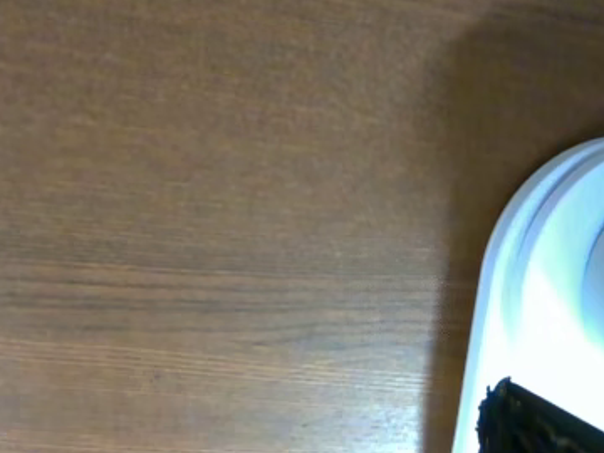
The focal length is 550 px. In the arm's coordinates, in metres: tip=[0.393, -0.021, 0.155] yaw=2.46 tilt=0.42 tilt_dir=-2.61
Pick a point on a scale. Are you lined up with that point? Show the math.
Scale: pixel (534, 346)
Where the gripper would land: (179, 263)
Gap right in the picture ≈ 0.163 m
Gap up in the picture ≈ -0.036 m
Picture right, in the arm's axes = (cos(yaw), sin(yaw)) = (cos(2.46), sin(2.46)) = (-0.777, 0.630)
Picture up, in the arm's axes = (-sin(yaw), cos(yaw)) = (-0.630, -0.777)
Move = gap right × picture right + gap up × picture up = 0.163 × (-0.777, 0.630) + (-0.036) × (-0.630, -0.777) = (-0.104, 0.131) m
Goal = tip + move = (0.393, -0.021) + (-0.104, 0.131) = (0.289, 0.110) m
Distance to move = √((-0.104)² + 0.131²) = 0.167 m
Lined up (within 0.02 m)? 0.167 ≥ 0.02, so no
